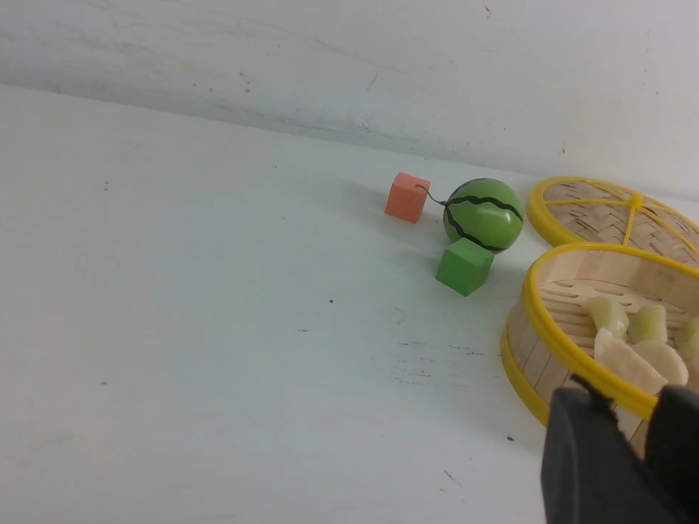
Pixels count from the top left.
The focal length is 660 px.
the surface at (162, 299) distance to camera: 49.9 centimeters
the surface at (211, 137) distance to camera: 76.6 centimeters
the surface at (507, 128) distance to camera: 82.5 centimeters
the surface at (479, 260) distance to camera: 57.0 centimeters
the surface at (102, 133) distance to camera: 71.7 centimeters
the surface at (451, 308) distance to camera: 56.6 centimeters
